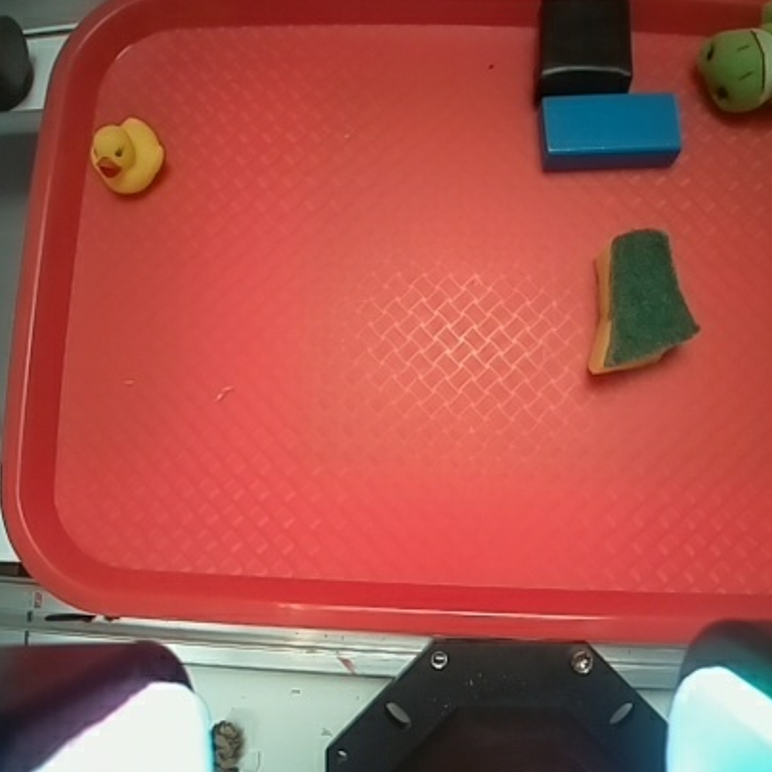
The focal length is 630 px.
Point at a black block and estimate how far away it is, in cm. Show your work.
Position in the image: (585, 46)
Edges: (539, 48), (631, 48)
Apparent size = 631 − 539 = 92 px
Actual size ≈ 4.1 cm
Distance from the camera = focal length × actual size / apparent size = 630 × 4.1 / 92 = 28.1 cm
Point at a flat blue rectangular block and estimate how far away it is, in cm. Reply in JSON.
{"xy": [612, 130], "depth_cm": 27.4}
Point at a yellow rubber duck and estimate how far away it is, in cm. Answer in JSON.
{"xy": [128, 157], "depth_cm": 28.5}
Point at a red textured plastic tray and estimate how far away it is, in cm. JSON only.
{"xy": [316, 425], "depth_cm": 28.7}
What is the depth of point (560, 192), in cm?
28.9
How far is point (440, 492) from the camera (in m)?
0.282
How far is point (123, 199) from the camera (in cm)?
30.0
